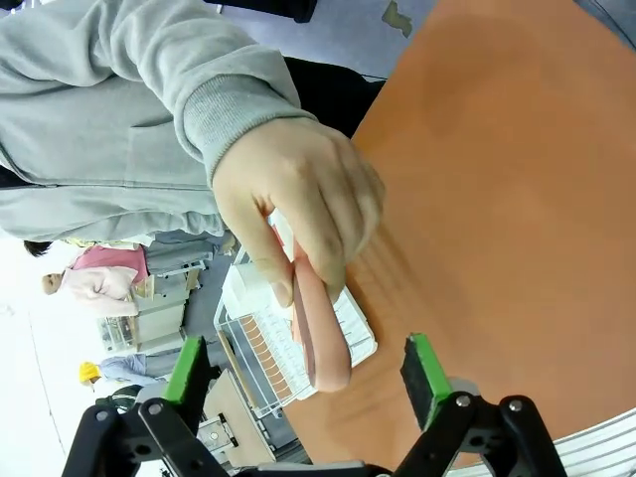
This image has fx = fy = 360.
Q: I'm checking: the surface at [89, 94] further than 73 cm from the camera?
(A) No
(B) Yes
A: A
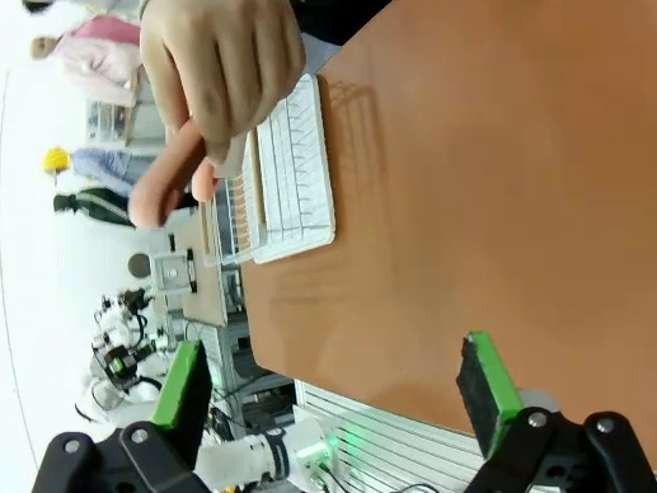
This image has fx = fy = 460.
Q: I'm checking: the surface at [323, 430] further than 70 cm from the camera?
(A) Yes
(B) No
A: A
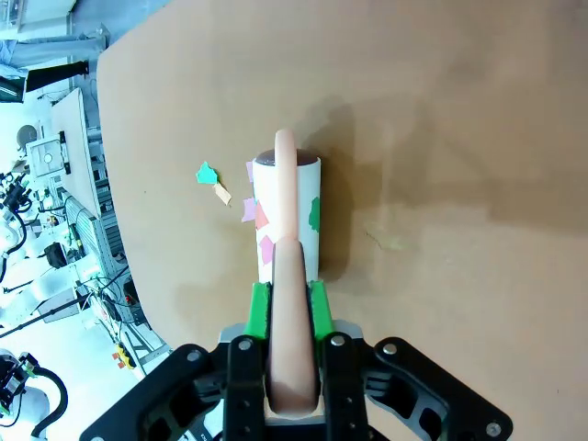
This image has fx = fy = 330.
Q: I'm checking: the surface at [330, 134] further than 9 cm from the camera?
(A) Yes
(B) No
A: A
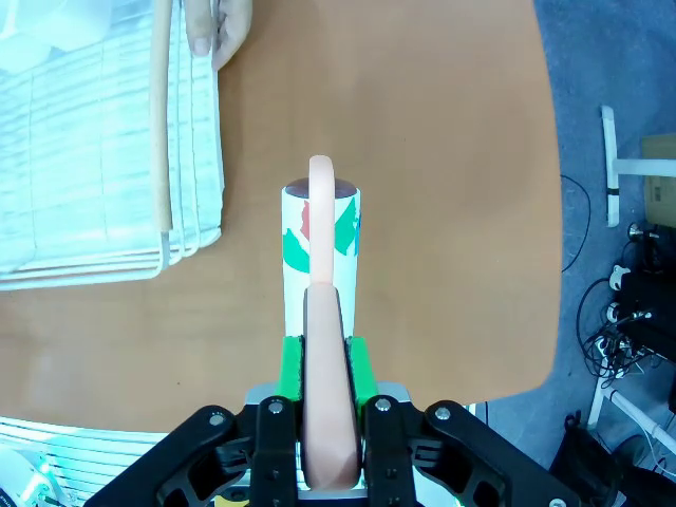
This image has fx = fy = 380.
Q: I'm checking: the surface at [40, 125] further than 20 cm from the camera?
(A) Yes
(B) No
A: A
